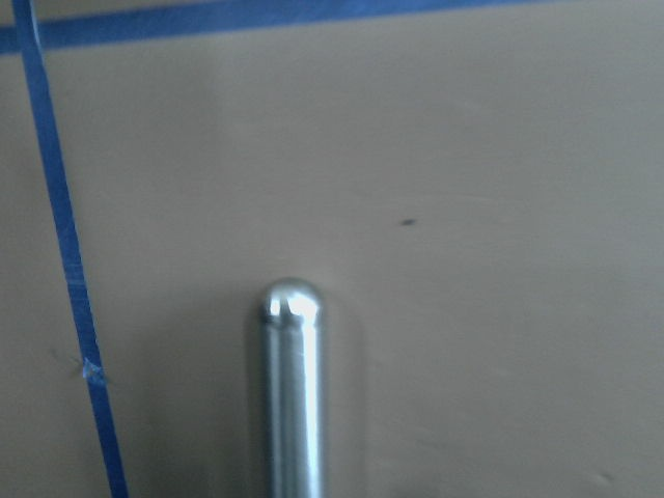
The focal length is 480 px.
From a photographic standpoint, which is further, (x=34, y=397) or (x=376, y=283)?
(x=34, y=397)

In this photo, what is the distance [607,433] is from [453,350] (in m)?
0.06

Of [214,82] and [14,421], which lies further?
[14,421]

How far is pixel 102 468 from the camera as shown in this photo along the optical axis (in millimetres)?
226

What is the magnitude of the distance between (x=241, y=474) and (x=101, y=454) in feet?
0.23

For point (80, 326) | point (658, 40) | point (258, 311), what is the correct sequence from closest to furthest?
1. point (658, 40)
2. point (258, 311)
3. point (80, 326)

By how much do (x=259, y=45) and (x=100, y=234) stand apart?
97 mm

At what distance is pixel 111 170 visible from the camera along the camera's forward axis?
7.09 inches

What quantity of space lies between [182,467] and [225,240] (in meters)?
0.11

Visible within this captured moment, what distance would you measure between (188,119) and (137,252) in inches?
2.23

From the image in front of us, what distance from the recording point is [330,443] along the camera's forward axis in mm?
189

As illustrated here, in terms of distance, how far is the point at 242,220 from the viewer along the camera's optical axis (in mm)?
173

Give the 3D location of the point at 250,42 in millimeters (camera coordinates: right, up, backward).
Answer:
(-26, 67, -154)

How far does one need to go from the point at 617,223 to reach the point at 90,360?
0.21 meters

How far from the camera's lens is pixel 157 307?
19.3 centimetres

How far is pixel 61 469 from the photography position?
0.23m

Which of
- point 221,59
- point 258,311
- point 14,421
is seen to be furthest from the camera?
point 14,421

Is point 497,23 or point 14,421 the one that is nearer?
point 497,23

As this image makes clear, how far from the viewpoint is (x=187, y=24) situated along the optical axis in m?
0.16

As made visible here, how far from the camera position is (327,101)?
0.506ft

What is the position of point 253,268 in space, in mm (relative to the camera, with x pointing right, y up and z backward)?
(-29, -6, -177)

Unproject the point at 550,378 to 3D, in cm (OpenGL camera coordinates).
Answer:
(7.4, -4.3, -16.3)

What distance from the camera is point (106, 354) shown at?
20.6 centimetres
